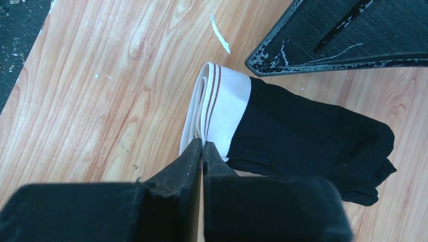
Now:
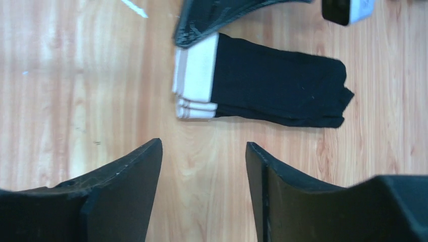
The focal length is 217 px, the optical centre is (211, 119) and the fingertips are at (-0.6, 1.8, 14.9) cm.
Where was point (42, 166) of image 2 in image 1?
[75, 174]
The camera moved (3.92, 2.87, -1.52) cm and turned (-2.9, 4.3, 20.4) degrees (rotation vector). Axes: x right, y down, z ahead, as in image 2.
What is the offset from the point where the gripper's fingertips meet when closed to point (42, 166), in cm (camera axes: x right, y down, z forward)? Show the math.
Match in image 1: (75, 174)
Lens distortion: small
Without the rotation = (75, 174) rotated by (2.9, -4.3, -20.4) degrees = (81, 213)
Disparity in y = 213 − 166 = 47 px
Pixels from centre = 213 − 119 = 94 px
Depth = (focal length × move down − pixels from centre × move ahead) ÷ disparity = (217 × 2.87 − 94 × (-1.52)) ÷ 47 = (622.79 − (-142.88)) ÷ 47 = 765.67 ÷ 47 = 16.3 cm
Right of the camera ≈ -12.9 cm
Down from the camera ≈ 3.6 cm
From the fingertips = (right, down, depth) − fingertips = (-12.9, 3.6, 16.3) − (-0.6, 1.8, 14.9) = (-12.3, 1.8, 1.4) cm
Between the fingers? no
